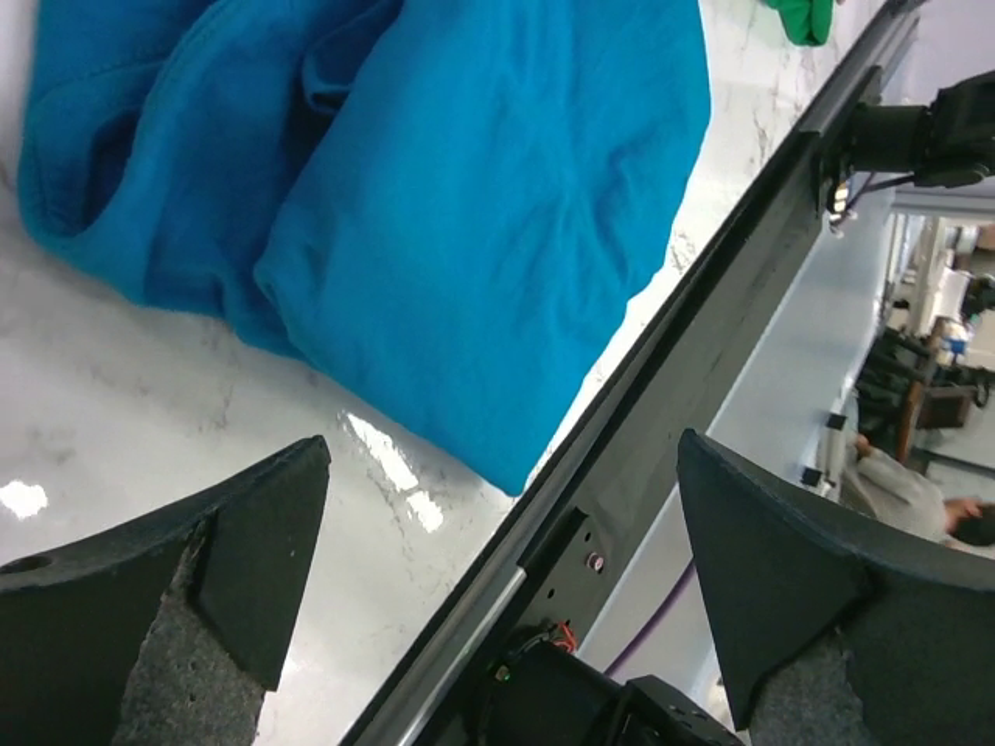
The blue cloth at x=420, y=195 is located 6.9 centimetres from the end effector's fingertips.
